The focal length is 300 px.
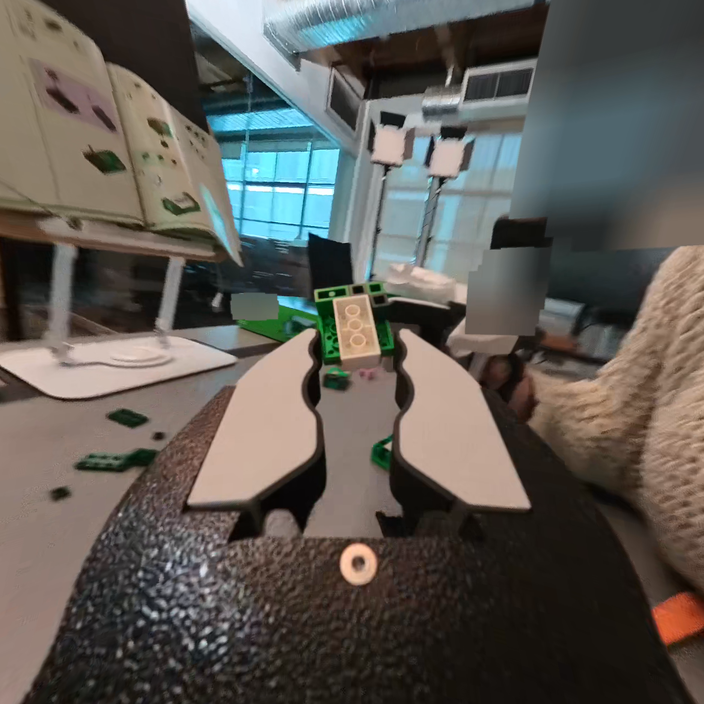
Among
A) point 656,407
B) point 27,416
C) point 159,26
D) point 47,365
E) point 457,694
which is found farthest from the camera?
point 159,26

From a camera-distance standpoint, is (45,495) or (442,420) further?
(45,495)

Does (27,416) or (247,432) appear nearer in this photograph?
(247,432)

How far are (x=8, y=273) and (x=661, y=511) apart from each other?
1.698 meters

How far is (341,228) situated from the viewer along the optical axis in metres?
4.612

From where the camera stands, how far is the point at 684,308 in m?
0.215

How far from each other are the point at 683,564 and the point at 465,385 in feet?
0.759

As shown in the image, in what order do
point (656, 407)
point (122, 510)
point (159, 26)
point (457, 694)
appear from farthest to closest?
point (159, 26) > point (656, 407) > point (122, 510) > point (457, 694)

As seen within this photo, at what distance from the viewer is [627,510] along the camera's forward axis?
28.2cm

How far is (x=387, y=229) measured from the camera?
457.1 centimetres

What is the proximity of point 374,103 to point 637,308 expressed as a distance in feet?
12.612

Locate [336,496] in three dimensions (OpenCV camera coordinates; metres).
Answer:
(-0.011, 0.112, 0.235)

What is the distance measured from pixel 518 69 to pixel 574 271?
203.6 centimetres

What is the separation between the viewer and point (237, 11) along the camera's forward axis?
2392mm

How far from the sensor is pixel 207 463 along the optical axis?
0.229 ft

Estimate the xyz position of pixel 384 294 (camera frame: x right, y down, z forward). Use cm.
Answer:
(1.5, -2.6, 13.7)

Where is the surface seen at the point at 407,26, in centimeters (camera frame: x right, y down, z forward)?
(42.4, -247.8, 231.9)

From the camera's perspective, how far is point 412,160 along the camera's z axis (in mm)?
4210

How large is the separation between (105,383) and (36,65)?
0.287 meters

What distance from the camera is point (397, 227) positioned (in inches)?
176.80

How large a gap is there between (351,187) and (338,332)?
4938mm

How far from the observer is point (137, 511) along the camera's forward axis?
61 mm

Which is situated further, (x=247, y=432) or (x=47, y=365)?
(x=47, y=365)
